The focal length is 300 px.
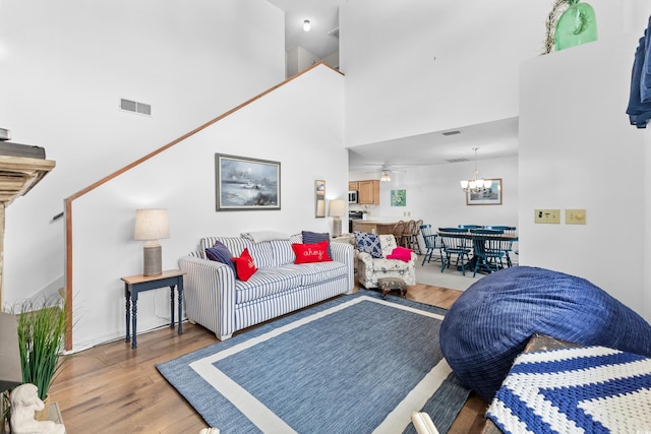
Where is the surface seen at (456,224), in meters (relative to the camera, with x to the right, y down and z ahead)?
(3.25, 0.18, 7.45)

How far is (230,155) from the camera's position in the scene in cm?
393

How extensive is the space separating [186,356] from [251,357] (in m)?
0.57

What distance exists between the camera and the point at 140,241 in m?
3.13

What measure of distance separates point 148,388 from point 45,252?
2.22m

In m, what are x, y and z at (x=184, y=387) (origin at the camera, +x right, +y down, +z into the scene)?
(-0.98, 1.19, 2.10)

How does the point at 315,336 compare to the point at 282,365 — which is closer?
the point at 282,365

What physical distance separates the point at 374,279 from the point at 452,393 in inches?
97.7

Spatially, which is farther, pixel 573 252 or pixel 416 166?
pixel 416 166

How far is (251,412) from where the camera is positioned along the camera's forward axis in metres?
1.86

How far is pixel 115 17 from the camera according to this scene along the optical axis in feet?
12.2

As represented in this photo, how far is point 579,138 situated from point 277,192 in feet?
11.5

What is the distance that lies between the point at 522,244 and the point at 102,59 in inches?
196

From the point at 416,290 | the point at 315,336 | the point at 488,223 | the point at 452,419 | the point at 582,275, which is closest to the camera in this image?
the point at 452,419

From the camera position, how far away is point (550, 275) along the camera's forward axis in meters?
1.69

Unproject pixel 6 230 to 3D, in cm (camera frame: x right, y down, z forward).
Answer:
(-314, 13, 296)

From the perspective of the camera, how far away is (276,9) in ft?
19.1

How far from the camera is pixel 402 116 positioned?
15.9 feet

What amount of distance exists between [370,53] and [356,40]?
0.50m

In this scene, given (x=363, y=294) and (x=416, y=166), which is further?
(x=416, y=166)

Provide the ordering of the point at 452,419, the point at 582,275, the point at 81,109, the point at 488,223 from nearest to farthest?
the point at 452,419, the point at 582,275, the point at 81,109, the point at 488,223

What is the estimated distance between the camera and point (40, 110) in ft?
10.4

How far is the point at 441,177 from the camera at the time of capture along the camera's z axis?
7.66 m
